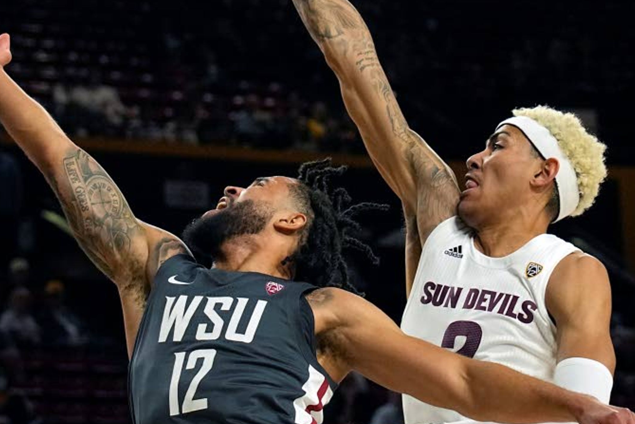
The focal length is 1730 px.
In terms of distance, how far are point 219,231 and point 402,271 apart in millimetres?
14157

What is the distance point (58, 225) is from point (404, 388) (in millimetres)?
13229

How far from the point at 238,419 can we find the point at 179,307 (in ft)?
1.05

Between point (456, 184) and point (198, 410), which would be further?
point (456, 184)

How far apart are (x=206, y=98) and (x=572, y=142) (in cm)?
1424

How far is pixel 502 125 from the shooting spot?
4.73 meters

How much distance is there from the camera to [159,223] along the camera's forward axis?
17.2 meters

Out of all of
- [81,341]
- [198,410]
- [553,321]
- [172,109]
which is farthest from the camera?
[172,109]

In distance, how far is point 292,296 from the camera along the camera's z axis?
3.81 meters

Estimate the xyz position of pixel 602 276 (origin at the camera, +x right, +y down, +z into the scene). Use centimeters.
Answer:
(71, 16, 438)

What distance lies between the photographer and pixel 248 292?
3800 mm

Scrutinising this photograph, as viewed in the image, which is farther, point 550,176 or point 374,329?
point 550,176

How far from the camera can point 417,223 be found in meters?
4.83

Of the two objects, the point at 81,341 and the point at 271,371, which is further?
the point at 81,341

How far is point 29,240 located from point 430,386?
506 inches

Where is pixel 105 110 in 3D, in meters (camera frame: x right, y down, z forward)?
(-2.14, -1.02, 17.37)

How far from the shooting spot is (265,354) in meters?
3.71

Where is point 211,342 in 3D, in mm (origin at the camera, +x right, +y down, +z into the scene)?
(-228, 280, 3701)

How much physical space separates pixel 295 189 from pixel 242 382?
64cm

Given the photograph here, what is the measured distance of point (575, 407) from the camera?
3.55 metres

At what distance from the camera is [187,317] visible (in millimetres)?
3762

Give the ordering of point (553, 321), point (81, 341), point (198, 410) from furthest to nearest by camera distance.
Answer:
point (81, 341) → point (553, 321) → point (198, 410)

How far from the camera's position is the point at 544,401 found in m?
3.62
